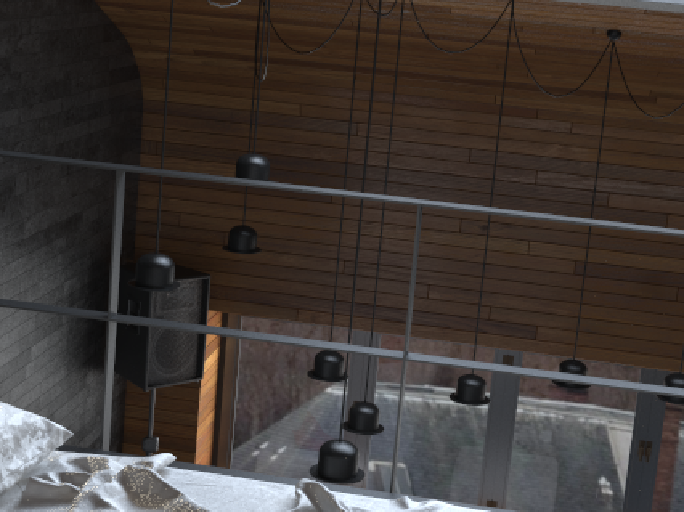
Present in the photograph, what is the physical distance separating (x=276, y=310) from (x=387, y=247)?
0.84m

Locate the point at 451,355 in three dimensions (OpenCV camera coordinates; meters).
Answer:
(0.74, 0.66, 9.53)

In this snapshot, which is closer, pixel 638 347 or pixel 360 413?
pixel 360 413

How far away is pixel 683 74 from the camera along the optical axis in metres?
7.69

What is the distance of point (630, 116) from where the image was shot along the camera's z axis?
8367mm

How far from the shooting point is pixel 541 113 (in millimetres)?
8498

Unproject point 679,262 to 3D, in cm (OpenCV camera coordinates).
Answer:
(206, 4, 867)

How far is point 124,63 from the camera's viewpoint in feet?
28.2

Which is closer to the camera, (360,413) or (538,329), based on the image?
(360,413)

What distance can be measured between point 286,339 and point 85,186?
160 inches

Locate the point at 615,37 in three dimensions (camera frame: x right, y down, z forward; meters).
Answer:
(1.39, -1.10, 7.16)

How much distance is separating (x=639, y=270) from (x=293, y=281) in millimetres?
2180

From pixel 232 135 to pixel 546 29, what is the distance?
97.9 inches

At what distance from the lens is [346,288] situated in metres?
9.08

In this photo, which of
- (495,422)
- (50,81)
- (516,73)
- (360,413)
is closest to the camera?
(360,413)

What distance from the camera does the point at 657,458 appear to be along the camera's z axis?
941cm

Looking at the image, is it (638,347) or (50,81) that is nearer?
(50,81)

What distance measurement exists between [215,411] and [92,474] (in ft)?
24.1

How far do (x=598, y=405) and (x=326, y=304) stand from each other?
6.36ft

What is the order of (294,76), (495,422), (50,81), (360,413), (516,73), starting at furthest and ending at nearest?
(495,422) > (294,76) > (516,73) > (50,81) > (360,413)

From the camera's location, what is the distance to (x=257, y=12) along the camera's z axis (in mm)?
7705

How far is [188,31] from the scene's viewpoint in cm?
824

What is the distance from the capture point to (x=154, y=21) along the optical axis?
26.8 feet
